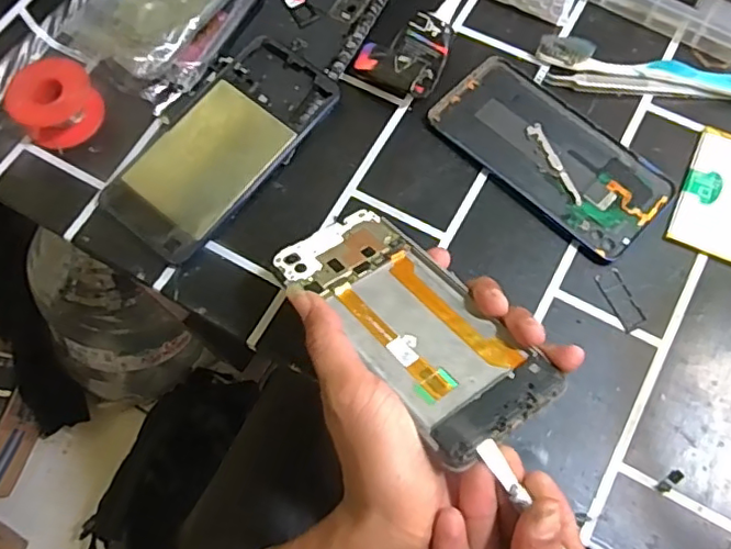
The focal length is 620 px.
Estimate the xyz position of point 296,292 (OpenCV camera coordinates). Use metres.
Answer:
(-0.034, 0.009, 0.306)

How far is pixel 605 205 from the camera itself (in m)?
0.392

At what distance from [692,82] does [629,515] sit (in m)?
0.277

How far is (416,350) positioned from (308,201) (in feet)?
0.482

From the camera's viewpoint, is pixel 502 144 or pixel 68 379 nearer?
pixel 502 144

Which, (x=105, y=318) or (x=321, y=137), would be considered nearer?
(x=321, y=137)

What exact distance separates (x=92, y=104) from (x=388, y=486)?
324 millimetres

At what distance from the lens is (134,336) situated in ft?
3.194

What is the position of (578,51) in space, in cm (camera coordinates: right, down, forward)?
(14.4, -15.1, 42.1)

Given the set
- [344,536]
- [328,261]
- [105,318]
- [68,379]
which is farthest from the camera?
[68,379]

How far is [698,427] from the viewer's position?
1.133 feet

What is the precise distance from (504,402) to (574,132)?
8.59 inches

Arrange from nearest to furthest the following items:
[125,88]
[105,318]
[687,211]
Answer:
[687,211], [125,88], [105,318]

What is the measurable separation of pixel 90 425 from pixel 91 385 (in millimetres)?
120

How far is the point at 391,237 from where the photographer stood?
1.132 feet

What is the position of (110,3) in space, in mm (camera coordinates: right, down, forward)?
(-172, -182, 421)

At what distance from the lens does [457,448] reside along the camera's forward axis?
0.257m

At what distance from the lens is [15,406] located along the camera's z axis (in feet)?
3.366

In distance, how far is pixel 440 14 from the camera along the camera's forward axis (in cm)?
42.8

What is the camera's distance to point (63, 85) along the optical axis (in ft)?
1.334

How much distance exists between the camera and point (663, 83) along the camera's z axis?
0.416m

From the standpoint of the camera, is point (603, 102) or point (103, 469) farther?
point (103, 469)

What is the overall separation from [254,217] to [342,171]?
0.213ft
